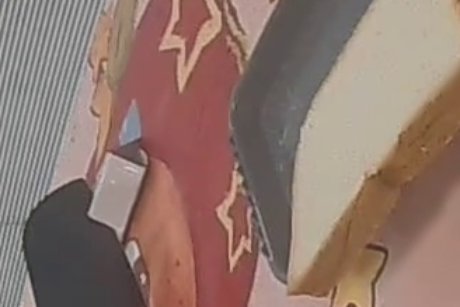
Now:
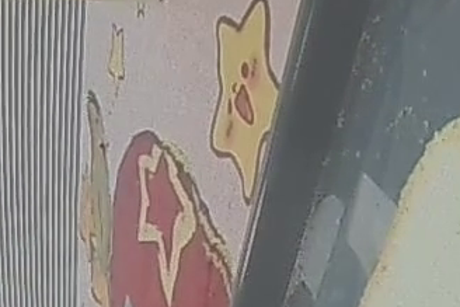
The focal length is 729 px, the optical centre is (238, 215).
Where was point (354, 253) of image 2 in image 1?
[345, 13]
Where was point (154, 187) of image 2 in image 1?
[186, 5]
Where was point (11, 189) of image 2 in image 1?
[0, 41]
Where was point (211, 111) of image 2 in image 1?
out of view
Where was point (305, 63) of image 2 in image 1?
out of view
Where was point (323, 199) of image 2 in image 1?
out of view
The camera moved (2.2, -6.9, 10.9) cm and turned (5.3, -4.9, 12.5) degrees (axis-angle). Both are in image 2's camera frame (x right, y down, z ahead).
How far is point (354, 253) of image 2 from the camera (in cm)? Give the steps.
In image 1: (345, 13)
Lens distortion: too large to triangulate
Depth: about 16.1 cm
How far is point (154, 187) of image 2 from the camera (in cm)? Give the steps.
In image 1: (186, 5)
Lens distortion: too large to triangulate
Depth: about 34.8 cm
